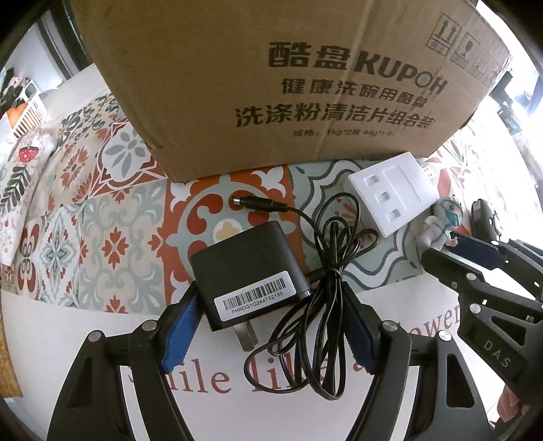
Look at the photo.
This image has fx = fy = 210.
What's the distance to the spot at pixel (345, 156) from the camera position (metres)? 0.143 metres.
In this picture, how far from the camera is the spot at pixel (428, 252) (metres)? 0.116 metres.
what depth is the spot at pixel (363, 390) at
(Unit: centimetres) 10.2 centimetres.
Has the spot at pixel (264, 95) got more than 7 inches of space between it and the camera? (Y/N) N.
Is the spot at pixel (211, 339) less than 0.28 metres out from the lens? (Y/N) Y.
